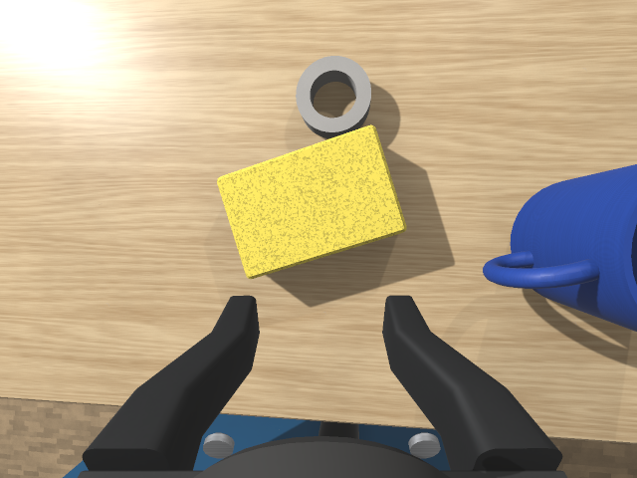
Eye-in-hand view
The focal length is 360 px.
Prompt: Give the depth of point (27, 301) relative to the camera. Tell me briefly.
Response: Roughly 0.294 m from the viewpoint.

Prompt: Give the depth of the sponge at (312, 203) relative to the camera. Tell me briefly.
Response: Roughly 0.232 m from the viewpoint.

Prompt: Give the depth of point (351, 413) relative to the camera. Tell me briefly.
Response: Roughly 0.269 m from the viewpoint.

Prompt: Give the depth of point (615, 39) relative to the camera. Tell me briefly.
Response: Roughly 0.242 m from the viewpoint.

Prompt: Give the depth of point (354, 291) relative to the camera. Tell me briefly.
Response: Roughly 0.266 m from the viewpoint.

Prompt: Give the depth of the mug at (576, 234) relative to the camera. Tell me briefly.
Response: Roughly 0.177 m from the viewpoint.

